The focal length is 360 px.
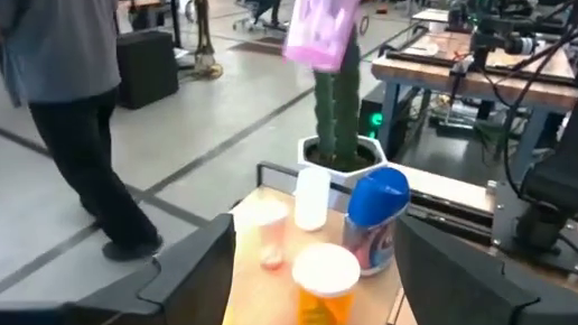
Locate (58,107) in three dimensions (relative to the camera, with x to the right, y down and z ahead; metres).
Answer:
(-0.768, -0.185, 1.205)

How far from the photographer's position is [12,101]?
10.854 ft

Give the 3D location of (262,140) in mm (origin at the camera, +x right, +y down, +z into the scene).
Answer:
(-200, -166, 2780)

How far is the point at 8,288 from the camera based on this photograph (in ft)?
4.96

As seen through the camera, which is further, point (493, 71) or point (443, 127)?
point (443, 127)

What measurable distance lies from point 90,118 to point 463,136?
233.0 centimetres

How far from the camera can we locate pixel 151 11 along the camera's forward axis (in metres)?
3.70

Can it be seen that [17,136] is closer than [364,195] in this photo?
No

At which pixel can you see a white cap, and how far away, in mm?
(323, 294), 244 mm

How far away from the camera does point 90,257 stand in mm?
1685

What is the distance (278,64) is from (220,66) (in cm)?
78.2

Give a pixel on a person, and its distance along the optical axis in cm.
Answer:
[64,89], 119.1 cm

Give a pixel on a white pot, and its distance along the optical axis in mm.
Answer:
(344, 176), 484 mm

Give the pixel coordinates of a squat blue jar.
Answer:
(378,217)

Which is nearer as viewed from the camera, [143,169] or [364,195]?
[364,195]

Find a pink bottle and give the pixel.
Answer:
(323, 16)

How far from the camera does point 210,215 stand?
197.6 cm

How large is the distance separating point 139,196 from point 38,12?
1.25 meters

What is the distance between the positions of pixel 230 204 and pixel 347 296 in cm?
185.7

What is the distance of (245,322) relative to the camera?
0.29 meters

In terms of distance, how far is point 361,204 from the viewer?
0.982 ft

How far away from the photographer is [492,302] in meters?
0.06
